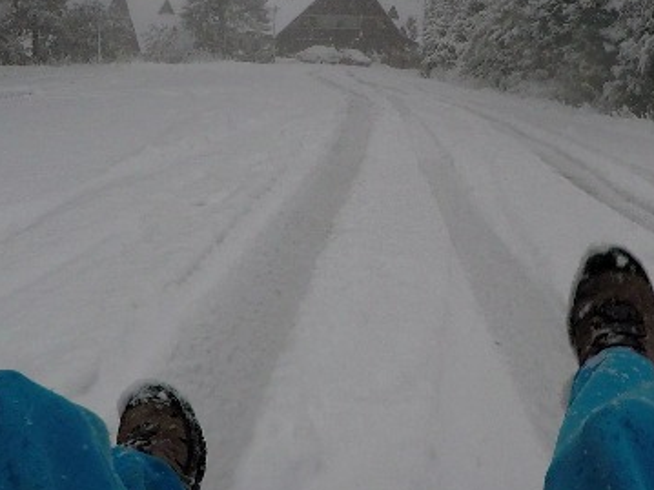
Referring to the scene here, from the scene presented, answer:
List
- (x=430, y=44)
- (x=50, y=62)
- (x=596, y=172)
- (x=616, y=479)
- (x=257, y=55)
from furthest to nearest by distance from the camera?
1. (x=257, y=55)
2. (x=430, y=44)
3. (x=50, y=62)
4. (x=596, y=172)
5. (x=616, y=479)

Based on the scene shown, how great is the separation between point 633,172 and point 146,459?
5693mm

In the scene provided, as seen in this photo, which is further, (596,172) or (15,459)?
(596,172)

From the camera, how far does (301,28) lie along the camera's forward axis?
5840 cm

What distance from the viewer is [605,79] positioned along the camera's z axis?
45.7 feet

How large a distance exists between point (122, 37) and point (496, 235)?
3379cm

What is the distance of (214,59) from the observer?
37557mm

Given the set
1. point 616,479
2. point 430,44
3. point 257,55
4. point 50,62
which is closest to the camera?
point 616,479

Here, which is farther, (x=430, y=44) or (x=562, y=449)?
(x=430, y=44)

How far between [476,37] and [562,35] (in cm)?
616

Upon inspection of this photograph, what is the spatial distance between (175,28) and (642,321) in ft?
145

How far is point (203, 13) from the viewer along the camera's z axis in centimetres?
4133

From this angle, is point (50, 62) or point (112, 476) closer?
point (112, 476)

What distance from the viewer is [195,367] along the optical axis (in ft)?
8.59

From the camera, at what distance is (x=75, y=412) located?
51.4 inches

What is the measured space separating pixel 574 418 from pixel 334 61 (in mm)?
46648

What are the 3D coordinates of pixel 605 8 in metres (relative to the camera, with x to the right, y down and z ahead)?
(5.68, -4.85, 12.89)

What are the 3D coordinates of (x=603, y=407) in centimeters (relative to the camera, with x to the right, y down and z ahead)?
(55, 32, 127)

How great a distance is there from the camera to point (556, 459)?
129 centimetres

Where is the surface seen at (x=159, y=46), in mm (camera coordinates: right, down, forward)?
(-10306, -12529, 43821)

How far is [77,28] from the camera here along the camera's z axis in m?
29.3

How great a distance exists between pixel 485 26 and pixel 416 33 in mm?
50171

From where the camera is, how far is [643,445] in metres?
1.20
